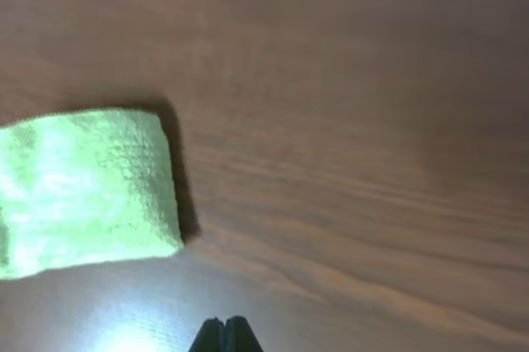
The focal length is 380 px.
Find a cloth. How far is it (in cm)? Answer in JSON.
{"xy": [58, 184], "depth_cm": 25.9}
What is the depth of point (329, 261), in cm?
26.6
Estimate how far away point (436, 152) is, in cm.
25.6
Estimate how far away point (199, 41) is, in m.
0.30
